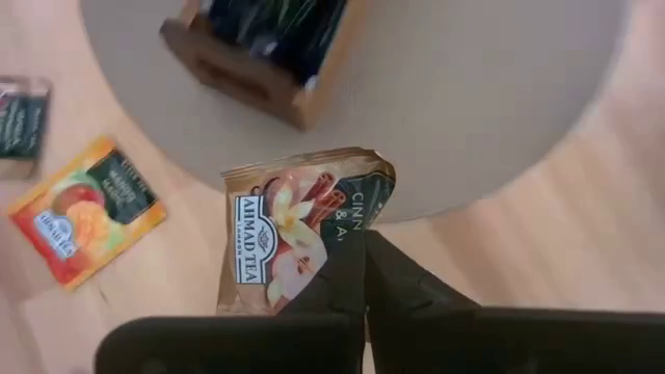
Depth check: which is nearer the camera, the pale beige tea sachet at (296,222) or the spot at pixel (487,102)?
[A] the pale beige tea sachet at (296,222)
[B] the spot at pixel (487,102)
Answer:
A
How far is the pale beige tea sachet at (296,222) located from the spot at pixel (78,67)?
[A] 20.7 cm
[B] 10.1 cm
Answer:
A
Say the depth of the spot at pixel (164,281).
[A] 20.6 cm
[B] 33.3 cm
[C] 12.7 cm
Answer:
A
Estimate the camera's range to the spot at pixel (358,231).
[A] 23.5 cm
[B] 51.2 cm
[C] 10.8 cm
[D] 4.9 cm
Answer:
C
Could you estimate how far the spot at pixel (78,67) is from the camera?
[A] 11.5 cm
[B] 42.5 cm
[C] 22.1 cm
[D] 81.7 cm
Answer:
C
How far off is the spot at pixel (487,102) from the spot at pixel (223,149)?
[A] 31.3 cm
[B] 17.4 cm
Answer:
B
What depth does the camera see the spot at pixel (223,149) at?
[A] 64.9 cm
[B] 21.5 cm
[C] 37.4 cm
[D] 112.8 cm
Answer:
B
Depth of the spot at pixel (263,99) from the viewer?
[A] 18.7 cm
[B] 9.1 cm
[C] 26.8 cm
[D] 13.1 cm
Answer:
A
